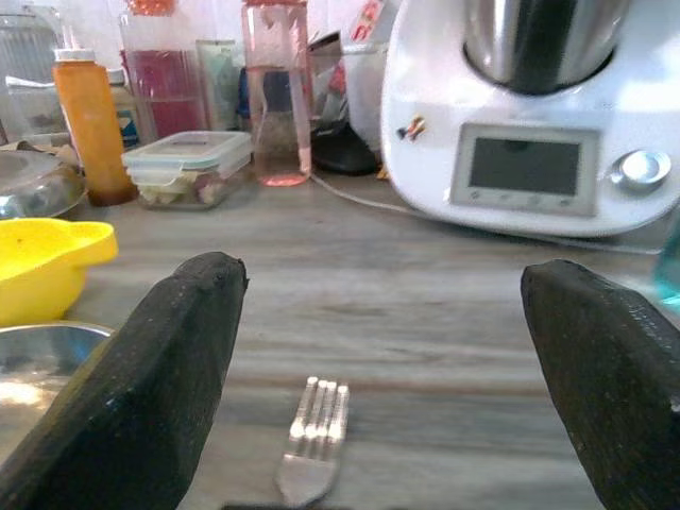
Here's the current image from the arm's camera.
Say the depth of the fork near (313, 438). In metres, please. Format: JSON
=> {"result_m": 0.197}
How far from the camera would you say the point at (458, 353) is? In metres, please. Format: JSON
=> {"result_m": 0.251}
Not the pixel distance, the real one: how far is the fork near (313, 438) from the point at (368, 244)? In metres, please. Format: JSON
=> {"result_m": 0.212}
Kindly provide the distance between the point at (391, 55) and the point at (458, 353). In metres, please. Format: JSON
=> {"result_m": 0.332}
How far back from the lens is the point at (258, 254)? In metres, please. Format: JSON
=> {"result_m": 0.370}
